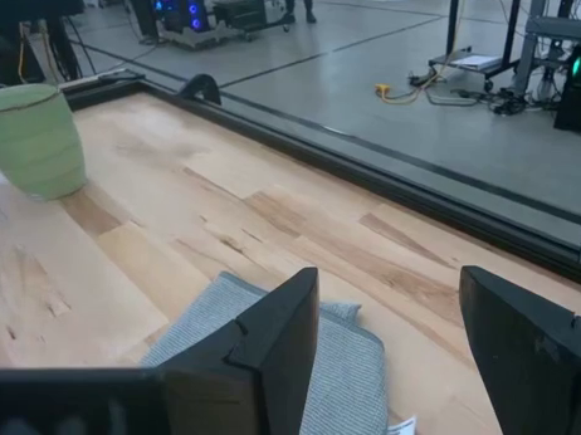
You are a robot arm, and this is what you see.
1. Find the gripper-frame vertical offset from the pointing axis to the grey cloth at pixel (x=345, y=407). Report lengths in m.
0.128 down
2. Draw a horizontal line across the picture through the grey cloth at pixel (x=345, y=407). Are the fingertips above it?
Yes
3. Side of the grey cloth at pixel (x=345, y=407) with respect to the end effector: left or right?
left
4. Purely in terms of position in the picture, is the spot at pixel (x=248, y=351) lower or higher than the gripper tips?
Lower
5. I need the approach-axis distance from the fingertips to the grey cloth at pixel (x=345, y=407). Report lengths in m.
0.078
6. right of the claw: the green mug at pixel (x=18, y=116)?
No
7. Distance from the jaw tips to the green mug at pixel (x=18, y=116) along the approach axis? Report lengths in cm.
29.0
